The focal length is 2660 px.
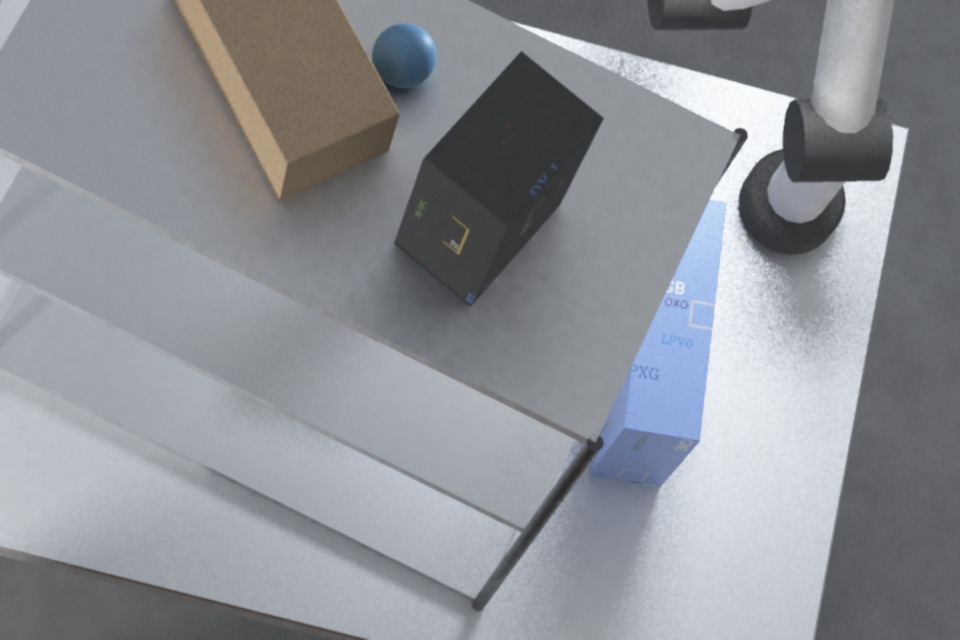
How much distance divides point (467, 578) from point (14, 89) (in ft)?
2.203

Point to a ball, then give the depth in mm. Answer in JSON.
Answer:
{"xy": [404, 55], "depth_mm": 1745}

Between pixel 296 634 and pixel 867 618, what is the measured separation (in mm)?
640

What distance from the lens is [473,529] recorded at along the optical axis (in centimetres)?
223.6

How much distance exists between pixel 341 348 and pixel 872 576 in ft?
3.839

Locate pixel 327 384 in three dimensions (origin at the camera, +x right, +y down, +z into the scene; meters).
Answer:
(-0.114, 0.048, 1.984)

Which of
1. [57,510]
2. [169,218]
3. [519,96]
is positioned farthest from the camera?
[57,510]

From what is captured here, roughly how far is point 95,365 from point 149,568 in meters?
0.177

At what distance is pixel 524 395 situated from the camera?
5.677 ft

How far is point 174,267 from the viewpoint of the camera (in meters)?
1.995

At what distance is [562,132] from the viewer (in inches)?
63.66

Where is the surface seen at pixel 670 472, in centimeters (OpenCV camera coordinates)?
(16.0, 12.8, 223.4)

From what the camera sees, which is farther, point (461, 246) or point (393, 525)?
point (393, 525)

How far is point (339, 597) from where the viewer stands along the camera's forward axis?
87.22 inches

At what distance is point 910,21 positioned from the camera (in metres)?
3.212

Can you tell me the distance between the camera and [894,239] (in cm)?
312.2

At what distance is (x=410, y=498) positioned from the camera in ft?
7.336

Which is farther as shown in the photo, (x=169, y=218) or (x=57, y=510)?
(x=57, y=510)
